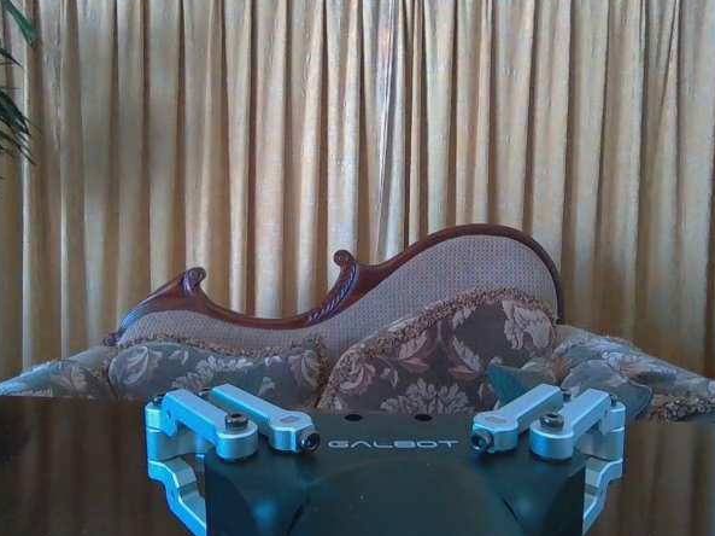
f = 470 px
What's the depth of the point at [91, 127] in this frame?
Around 227.7 cm.

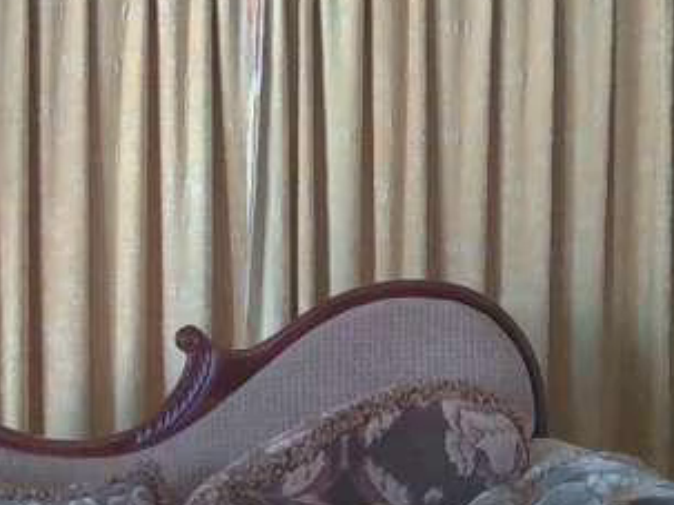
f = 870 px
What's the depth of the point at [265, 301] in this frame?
Around 250.5 cm.

